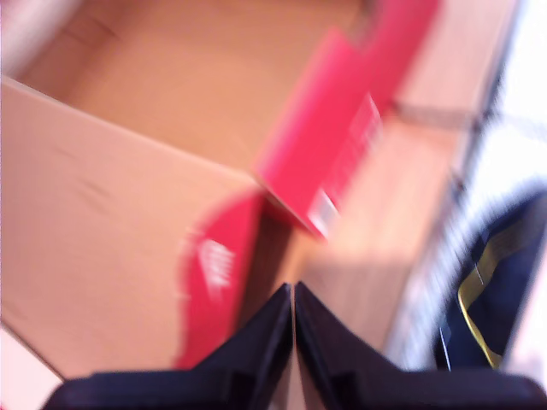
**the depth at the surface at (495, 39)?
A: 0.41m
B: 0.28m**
B

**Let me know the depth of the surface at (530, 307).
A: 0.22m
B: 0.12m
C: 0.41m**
A

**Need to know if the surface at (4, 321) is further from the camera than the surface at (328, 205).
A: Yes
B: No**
A

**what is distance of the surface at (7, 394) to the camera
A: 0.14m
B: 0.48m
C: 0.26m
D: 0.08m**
C

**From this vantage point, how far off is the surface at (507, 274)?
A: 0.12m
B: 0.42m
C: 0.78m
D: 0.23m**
D

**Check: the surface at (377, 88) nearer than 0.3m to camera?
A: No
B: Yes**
B

